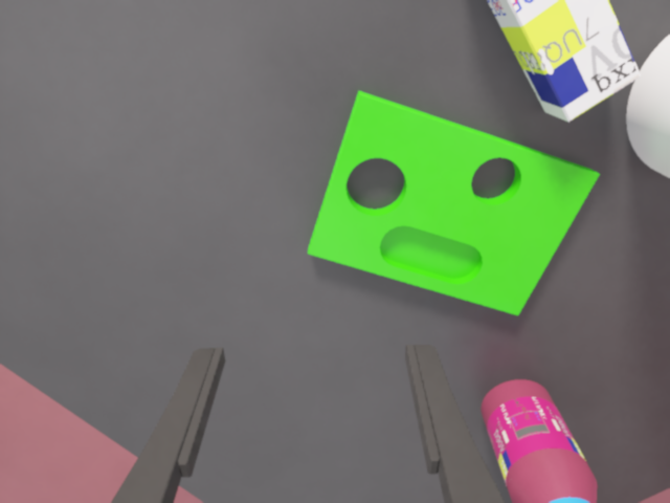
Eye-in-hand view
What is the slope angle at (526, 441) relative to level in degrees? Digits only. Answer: 90
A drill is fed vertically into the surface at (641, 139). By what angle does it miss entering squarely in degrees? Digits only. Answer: 88
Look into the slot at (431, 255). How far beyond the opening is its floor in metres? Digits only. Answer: 0.007
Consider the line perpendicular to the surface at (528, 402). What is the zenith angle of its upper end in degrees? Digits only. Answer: 90
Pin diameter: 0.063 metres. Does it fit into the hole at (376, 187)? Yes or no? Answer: No
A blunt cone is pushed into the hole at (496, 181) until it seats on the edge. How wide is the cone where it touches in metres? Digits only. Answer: 0.024
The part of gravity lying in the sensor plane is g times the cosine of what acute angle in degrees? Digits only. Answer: 65
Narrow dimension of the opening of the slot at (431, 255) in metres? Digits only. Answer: 0.024
